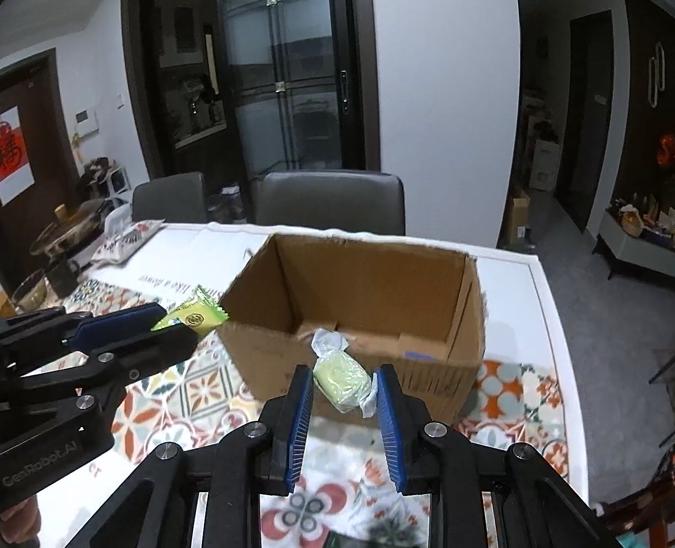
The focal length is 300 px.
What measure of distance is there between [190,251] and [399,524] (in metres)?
0.68

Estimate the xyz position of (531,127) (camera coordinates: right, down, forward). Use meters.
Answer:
(2.209, -1.732, 2.620)

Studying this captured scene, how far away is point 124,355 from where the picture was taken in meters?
0.10

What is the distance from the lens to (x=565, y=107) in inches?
82.32

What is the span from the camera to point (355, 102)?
121.4 centimetres

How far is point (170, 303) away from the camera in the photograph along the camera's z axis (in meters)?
0.51

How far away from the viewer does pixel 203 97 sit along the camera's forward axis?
2558 mm

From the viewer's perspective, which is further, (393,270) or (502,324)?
(502,324)

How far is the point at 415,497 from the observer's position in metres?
0.23

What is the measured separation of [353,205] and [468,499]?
0.66 m

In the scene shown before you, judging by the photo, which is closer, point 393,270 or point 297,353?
point 297,353

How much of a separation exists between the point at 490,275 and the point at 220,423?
1.630ft

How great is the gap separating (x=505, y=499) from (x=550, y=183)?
3.68 meters

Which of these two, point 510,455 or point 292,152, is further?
point 292,152

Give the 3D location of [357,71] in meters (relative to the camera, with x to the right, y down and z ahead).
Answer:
(0.084, -0.910, 1.114)

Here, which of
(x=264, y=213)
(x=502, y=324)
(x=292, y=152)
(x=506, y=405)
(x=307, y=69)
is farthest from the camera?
(x=292, y=152)

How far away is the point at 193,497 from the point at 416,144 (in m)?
1.34

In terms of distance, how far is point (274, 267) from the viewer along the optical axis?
36.2cm

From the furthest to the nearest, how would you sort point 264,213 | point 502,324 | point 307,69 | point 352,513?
point 307,69, point 264,213, point 502,324, point 352,513

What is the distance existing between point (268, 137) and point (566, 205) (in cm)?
286.8

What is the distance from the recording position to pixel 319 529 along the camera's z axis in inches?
8.27

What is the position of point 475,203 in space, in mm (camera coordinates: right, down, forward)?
(632, -332, 1251)

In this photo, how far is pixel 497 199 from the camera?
120.2 centimetres
